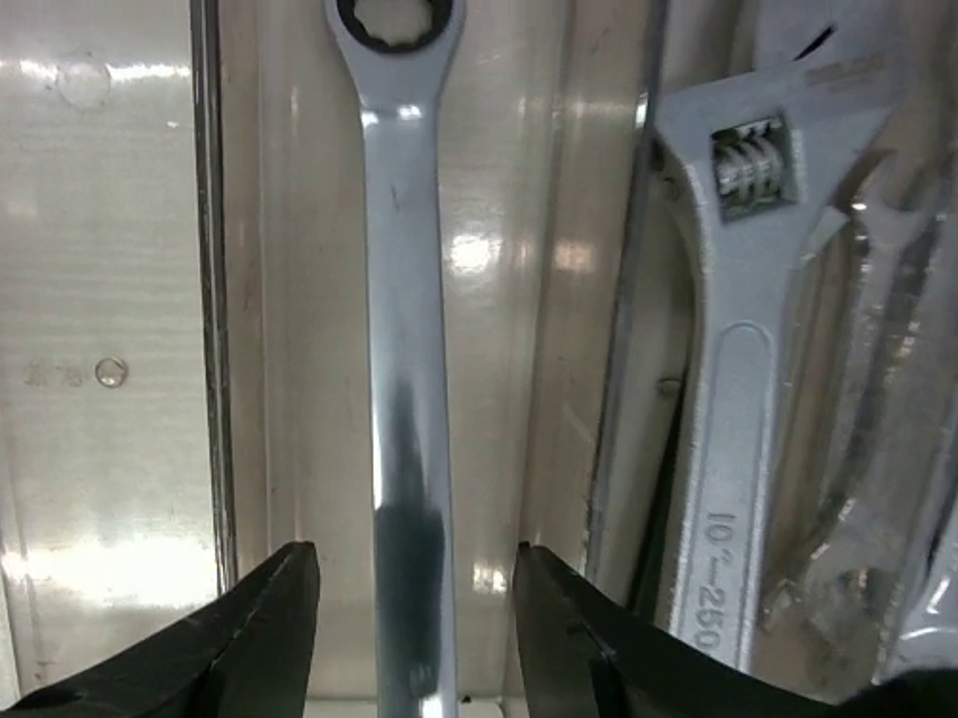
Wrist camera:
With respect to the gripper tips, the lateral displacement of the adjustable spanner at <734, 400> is 0.076 meters to the right.
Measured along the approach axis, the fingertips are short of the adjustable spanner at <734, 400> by 0.044 meters.
